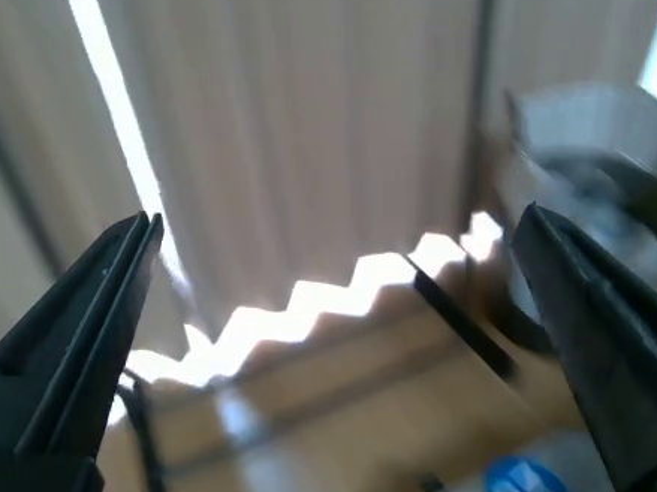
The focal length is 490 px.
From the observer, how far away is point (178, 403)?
1064 millimetres

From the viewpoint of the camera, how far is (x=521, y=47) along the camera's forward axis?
3.296 ft

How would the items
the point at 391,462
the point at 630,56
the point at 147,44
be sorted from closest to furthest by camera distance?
the point at 147,44
the point at 391,462
the point at 630,56

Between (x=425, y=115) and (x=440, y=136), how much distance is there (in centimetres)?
6.9

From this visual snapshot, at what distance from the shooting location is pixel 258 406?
105.9cm

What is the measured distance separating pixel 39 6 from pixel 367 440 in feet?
3.077

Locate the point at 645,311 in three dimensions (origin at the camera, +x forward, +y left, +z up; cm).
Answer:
(14.7, -9.3, -1.9)

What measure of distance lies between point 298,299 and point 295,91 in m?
0.512

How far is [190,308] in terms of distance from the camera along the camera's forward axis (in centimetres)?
108.5

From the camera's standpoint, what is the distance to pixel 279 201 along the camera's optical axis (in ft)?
3.331

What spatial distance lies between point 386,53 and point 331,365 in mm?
680

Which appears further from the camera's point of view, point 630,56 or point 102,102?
point 630,56

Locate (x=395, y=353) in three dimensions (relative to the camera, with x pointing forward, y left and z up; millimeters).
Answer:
(1146, -155, -252)

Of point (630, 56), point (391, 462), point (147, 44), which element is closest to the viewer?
point (147, 44)

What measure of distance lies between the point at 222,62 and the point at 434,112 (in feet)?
1.492

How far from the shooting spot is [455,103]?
103.5cm

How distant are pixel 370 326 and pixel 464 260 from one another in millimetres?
317

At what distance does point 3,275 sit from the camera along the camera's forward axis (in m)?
0.846

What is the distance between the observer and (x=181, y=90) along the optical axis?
2.659 ft

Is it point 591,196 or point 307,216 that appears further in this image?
point 307,216

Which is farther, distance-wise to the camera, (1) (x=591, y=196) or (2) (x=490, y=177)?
(2) (x=490, y=177)

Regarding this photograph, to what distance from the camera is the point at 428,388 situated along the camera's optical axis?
1067mm

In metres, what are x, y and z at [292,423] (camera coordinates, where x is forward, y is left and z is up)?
(1.019, 0.077, -0.375)
